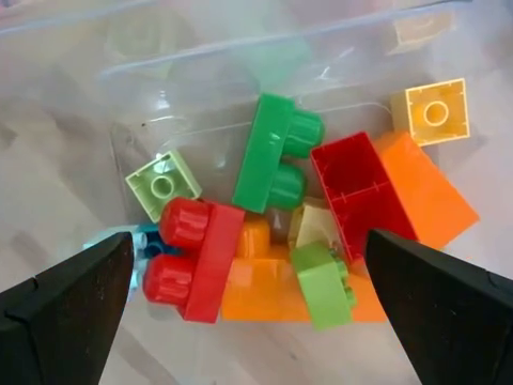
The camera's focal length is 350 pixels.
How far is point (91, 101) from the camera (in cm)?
22.3
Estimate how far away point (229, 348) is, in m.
0.246
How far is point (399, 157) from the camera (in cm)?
18.3
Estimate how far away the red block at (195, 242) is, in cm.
19.1
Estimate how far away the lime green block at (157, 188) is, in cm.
21.1
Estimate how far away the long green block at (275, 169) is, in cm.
18.8
